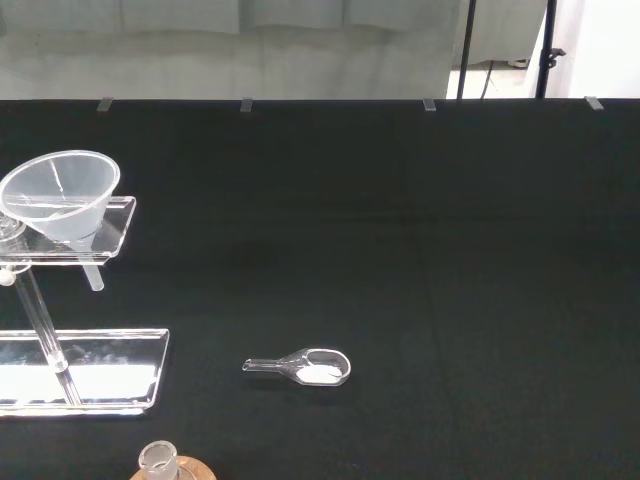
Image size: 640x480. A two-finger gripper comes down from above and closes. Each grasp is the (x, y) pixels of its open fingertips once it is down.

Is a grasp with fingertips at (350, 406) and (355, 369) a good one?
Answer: No

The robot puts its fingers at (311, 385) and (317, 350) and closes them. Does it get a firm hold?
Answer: Yes

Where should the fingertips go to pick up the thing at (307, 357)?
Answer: [[312, 391], [322, 345]]

